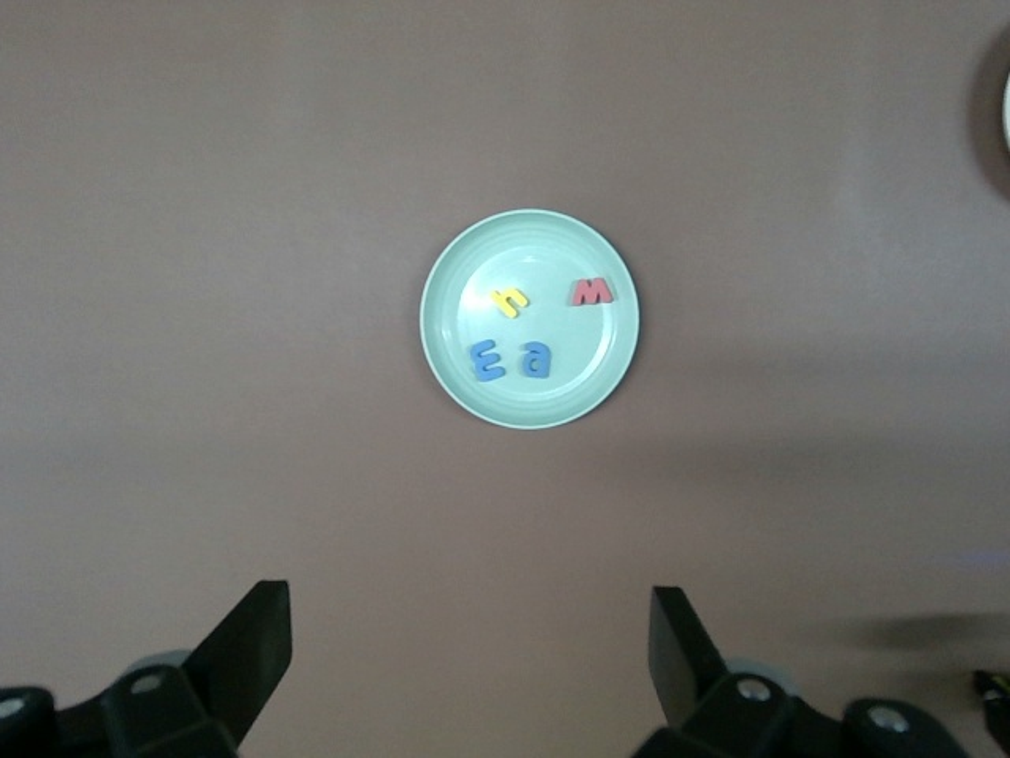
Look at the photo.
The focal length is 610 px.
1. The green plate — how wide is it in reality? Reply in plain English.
Around 20.1 cm across.
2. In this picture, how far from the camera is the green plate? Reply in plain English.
The green plate sits about 58.3 cm away.
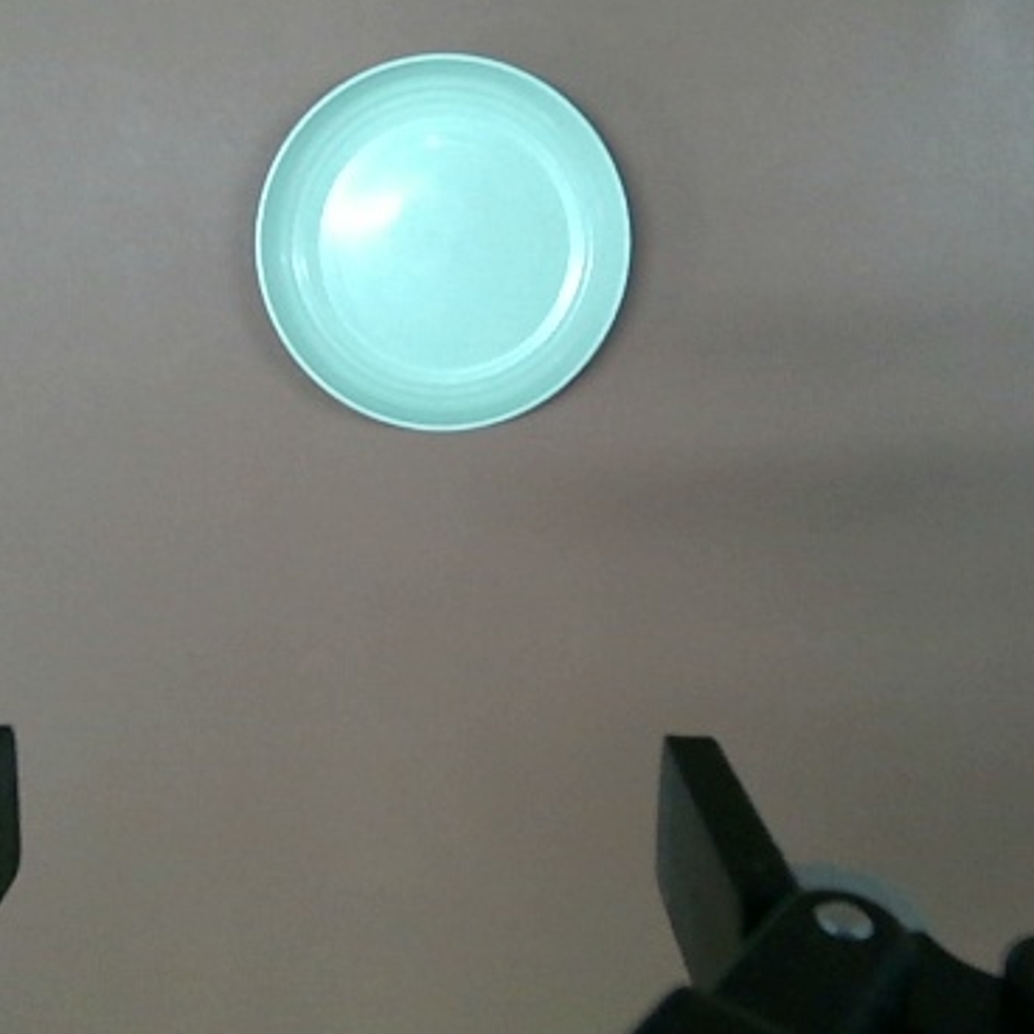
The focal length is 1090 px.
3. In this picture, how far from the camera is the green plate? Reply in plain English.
The green plate sits about 60.0 cm away.
